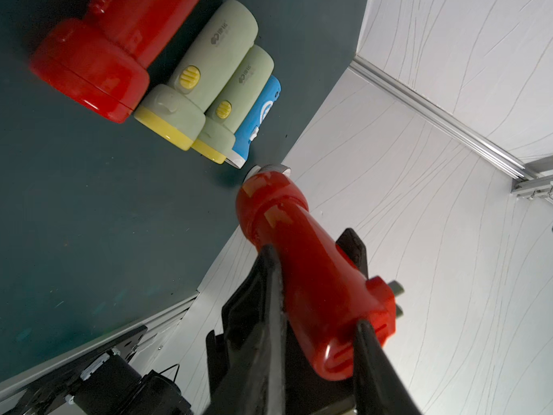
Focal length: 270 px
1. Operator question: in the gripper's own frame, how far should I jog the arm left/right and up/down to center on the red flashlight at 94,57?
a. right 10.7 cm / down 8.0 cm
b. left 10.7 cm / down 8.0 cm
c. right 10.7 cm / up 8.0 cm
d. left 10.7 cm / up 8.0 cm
d.
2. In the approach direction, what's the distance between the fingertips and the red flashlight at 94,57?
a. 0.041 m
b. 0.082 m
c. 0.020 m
b.
